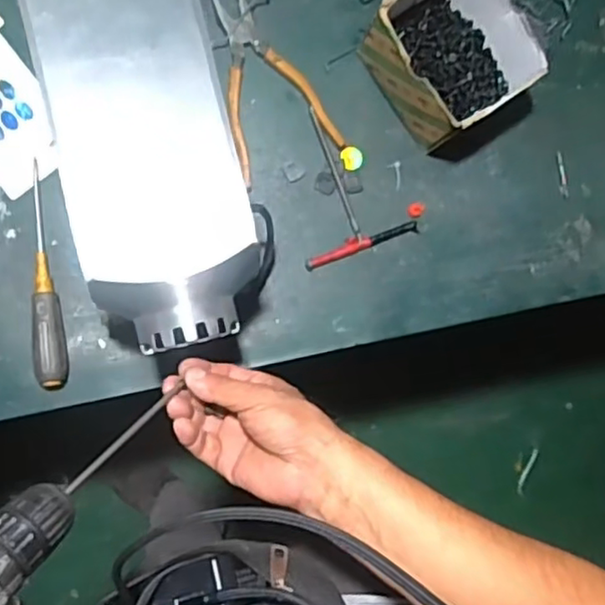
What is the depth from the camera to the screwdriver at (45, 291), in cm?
64.2
